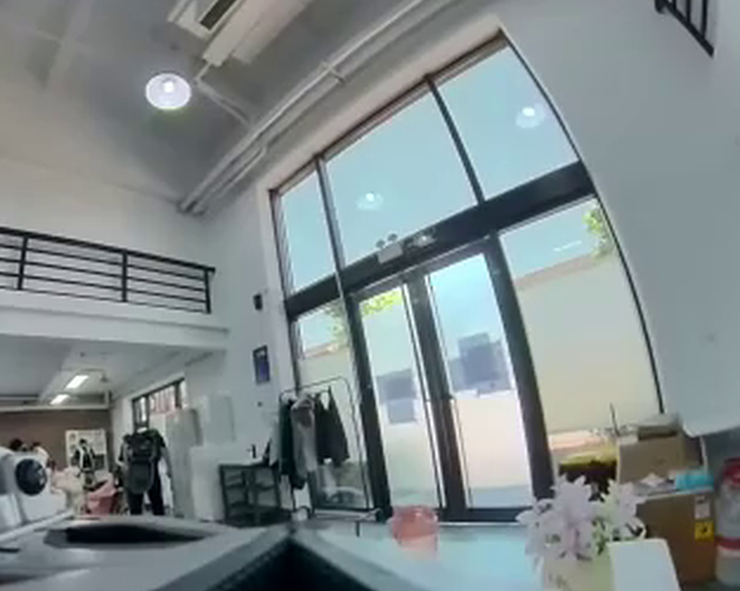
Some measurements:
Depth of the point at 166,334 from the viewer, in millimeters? 3787mm
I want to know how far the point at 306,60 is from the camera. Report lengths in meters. 3.709m
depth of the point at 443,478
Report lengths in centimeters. 292.8cm
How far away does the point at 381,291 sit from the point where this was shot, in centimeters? 360.9cm
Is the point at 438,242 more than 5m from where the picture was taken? No
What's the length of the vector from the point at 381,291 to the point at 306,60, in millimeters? 2702mm
